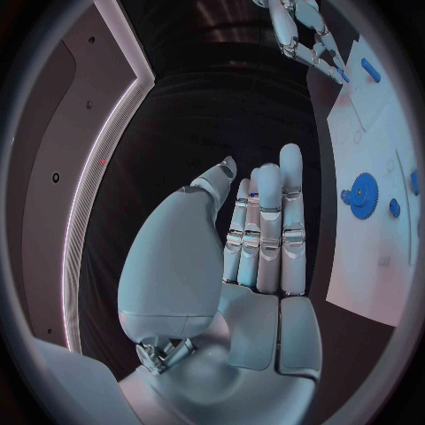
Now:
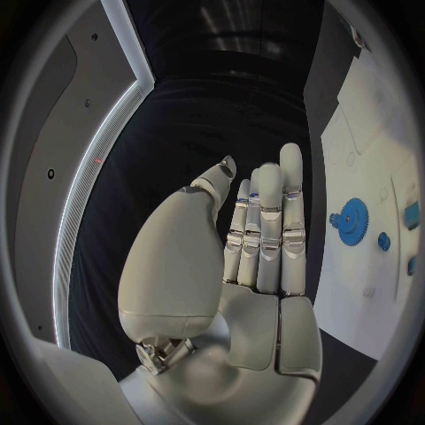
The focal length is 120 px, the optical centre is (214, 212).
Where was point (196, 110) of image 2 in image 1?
[198, 102]
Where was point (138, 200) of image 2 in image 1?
[144, 195]
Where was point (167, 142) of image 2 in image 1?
[171, 135]
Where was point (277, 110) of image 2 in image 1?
[280, 97]
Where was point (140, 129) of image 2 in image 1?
[143, 126]
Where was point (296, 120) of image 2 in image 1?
[299, 107]
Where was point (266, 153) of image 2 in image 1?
[271, 142]
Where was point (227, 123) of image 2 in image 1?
[230, 113]
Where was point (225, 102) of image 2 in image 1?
[227, 92]
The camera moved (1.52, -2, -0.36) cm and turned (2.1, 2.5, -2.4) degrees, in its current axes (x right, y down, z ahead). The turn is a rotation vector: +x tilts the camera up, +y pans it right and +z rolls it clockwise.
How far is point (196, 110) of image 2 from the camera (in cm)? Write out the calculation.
Same point in image 1: (198, 102)
Lens distortion: too large to triangulate
Depth by eye ≈ 80.1 cm
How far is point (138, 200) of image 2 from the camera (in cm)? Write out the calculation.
Same point in image 1: (144, 195)
Lens distortion: too large to triangulate
Depth by eye ≈ 68.8 cm
